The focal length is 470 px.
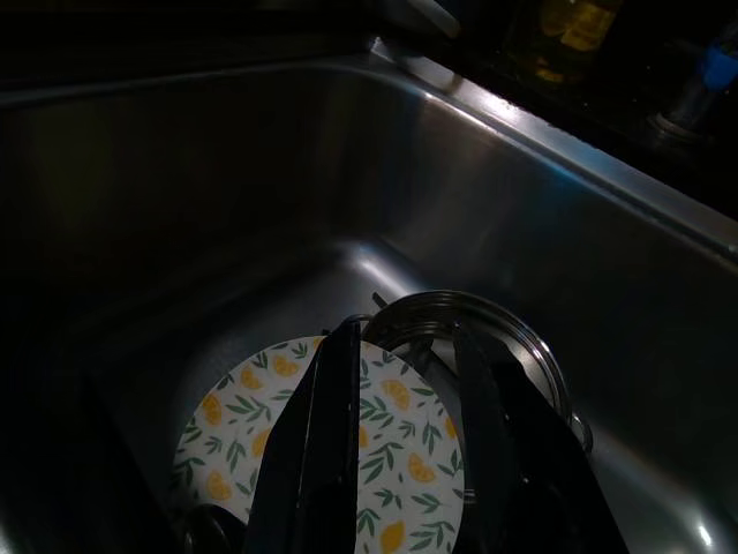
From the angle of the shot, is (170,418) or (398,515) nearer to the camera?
(398,515)

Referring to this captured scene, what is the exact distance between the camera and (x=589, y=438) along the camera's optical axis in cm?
34.5

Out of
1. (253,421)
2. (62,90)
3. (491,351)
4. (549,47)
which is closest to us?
(491,351)

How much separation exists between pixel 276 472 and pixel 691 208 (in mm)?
338

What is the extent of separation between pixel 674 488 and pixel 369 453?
234 mm

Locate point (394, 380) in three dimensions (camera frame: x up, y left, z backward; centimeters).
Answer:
(-7.8, -2.0, -33.1)

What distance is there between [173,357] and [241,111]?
197 millimetres

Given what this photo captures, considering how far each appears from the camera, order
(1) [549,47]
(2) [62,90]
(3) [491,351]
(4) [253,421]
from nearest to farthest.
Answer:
(3) [491,351] → (2) [62,90] → (4) [253,421] → (1) [549,47]

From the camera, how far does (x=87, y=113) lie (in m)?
0.265

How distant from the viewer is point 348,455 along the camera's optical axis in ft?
0.231

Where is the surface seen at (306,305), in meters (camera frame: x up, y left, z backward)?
(-0.033, 0.057, -0.440)

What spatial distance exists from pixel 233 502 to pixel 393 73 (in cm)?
34.7

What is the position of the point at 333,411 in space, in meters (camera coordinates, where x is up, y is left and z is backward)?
(-0.023, 0.005, -0.077)

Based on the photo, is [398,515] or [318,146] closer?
[398,515]

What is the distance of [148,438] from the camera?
1.074 feet

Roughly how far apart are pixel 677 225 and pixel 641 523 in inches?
8.53

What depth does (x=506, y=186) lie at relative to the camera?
1.210ft

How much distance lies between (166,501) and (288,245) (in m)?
0.240

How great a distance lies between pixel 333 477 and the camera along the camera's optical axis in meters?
0.067

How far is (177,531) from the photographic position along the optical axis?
0.914 ft

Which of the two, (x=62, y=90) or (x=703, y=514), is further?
(x=703, y=514)

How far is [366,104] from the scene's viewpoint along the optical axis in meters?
0.402

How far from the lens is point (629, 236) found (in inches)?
12.80
